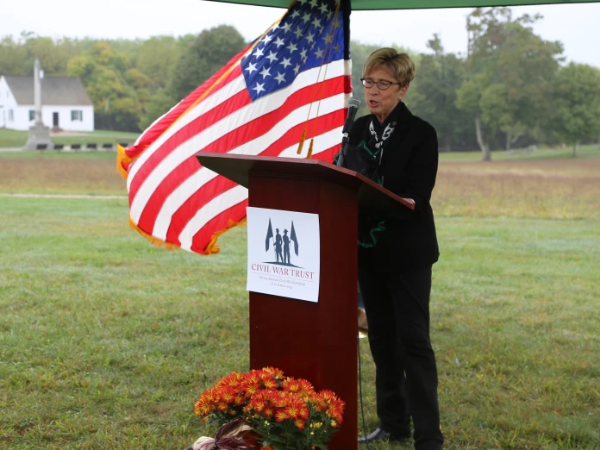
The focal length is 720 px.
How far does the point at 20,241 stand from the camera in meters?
10.1

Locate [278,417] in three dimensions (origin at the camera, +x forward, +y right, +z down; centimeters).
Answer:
(259, -8, 69)

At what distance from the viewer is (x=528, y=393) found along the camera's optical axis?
4.39m

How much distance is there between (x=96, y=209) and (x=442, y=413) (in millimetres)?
12207

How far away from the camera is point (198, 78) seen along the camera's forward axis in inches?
1758

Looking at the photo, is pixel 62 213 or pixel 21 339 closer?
pixel 21 339

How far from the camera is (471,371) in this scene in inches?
191

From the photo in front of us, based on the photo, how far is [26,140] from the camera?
51.2 m

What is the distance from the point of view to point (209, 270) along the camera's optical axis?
8424 millimetres

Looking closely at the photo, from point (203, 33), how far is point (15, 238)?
36.9 m

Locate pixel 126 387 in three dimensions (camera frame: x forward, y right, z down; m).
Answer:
(4.38, -1.06, 0.99)

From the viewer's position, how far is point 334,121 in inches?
214

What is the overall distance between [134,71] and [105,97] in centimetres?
396

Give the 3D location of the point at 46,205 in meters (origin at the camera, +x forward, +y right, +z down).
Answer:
(15.28, -5.39, -0.41)

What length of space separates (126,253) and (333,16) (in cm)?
522

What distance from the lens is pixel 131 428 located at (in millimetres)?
3769

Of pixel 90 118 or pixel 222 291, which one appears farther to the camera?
pixel 90 118

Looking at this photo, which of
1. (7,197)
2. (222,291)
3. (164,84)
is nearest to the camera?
(222,291)

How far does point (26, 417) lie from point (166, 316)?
229 cm

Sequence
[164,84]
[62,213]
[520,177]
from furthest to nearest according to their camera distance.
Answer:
1. [164,84]
2. [520,177]
3. [62,213]

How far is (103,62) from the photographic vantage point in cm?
5726

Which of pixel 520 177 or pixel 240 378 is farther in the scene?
pixel 520 177

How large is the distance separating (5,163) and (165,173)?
2728 cm
